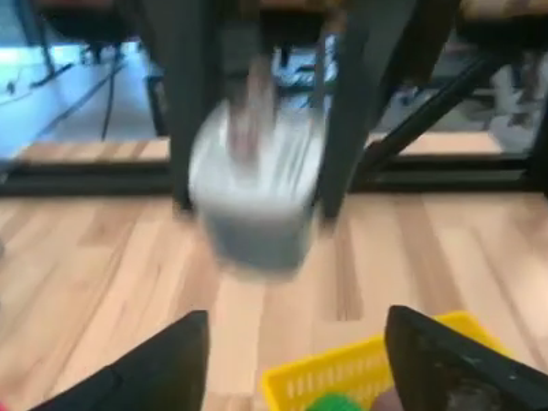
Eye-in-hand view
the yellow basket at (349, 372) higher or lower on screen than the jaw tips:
lower
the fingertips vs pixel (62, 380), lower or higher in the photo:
higher
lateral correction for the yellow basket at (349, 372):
right
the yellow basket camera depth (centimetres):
29.0
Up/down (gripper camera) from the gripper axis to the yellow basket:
down
